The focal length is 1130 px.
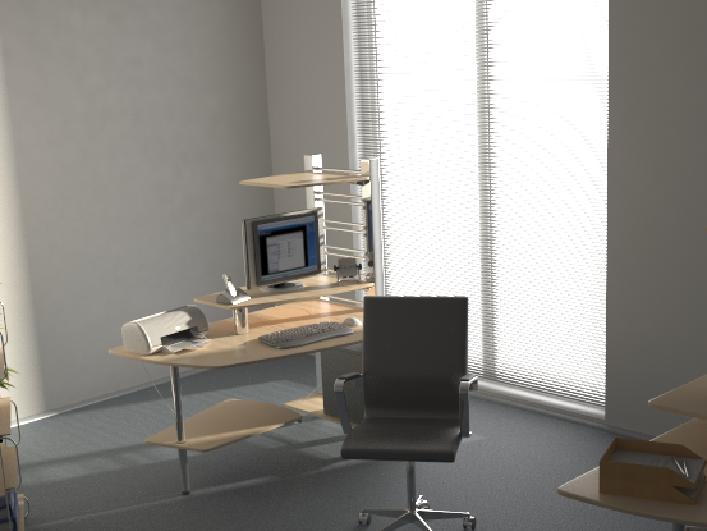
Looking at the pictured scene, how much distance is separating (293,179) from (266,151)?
193 cm

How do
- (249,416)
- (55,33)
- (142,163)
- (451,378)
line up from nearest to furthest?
(451,378), (249,416), (55,33), (142,163)

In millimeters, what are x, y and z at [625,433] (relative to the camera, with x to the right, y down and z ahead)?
(1506, 927, 6231)

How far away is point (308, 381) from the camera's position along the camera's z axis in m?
7.49

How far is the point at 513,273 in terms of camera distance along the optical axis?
265 inches

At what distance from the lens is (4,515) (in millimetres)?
5042

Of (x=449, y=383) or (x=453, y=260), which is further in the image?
(x=453, y=260)

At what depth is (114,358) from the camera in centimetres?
736

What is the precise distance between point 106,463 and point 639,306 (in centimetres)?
302

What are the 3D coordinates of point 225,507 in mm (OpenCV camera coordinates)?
(-631, 1192, 5537)

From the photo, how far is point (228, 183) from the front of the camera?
784 cm

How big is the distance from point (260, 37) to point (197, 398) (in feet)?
8.29

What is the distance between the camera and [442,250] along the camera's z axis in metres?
7.11

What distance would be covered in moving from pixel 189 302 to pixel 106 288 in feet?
2.18

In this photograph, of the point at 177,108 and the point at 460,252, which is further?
the point at 177,108

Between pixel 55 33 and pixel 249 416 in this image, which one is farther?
pixel 55 33

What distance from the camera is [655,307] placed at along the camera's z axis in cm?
599

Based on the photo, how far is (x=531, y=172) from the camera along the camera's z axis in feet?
21.4

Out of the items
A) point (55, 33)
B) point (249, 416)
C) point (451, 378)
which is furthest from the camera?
point (55, 33)

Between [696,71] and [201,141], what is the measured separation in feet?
11.1

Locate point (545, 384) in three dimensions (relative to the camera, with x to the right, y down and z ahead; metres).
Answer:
(1.14, 0.71, 6.72)

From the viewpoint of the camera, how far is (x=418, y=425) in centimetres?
508

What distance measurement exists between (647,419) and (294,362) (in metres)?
2.71
